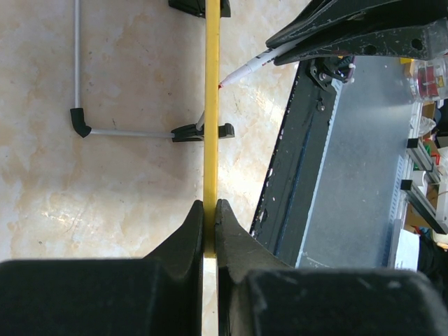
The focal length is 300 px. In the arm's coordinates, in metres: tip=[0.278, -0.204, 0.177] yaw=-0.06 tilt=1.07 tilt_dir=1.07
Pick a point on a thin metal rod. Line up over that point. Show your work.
Thin metal rod: at (77, 77)
Where the gripper would land: (99, 195)
Gap right in the image ~ -0.024 m
Gap up in the image ~ 0.104 m
Image right, in the arm's axes = (cos(yaw), sin(yaw)) = (cos(-0.06), sin(-0.06)) = (0.998, -0.060)
Image up, in the arm's axes = (-sin(yaw), cos(yaw)) = (0.060, 0.998)
Move = gap right * image right + gap up * image up = -0.024 * (0.998, -0.060) + 0.104 * (0.060, 0.998) = (-0.018, 0.105) m
New position = tip + move = (0.278, -0.204) + (-0.018, 0.105) = (0.260, -0.099) m
Distance to move = sqrt((-0.018)**2 + 0.105**2) = 0.107 m
Lined up already (within 0.02 m)? 0.107 >= 0.02, so no
